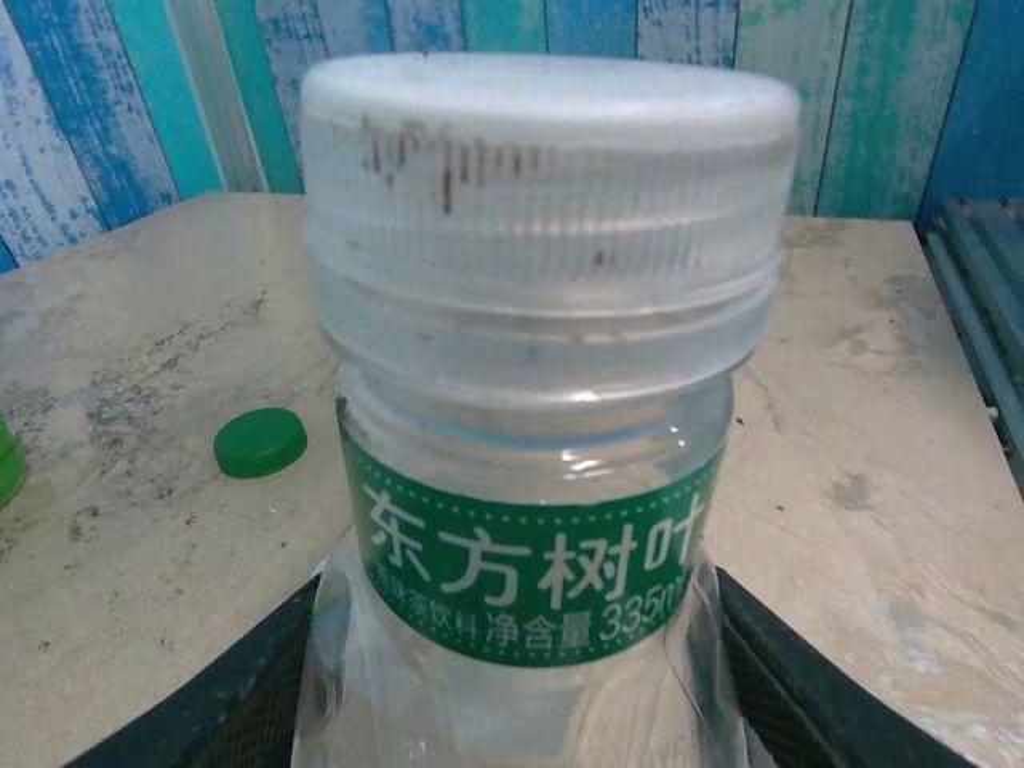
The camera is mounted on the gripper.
Input: After swapping the white bottle at (546, 232) with the dark green cap at (258, 444), is the white bottle at (546, 232) on the left or right side of the dark green cap at (258, 444), as seen by the camera? Format: JSON
Output: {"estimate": "left"}
Input: To avoid crossing, the arm entering from the image's right edge should take which object, the dark green cap at (258, 444) or the white bottle at (546, 232)? Format: JSON
Output: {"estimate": "the white bottle"}
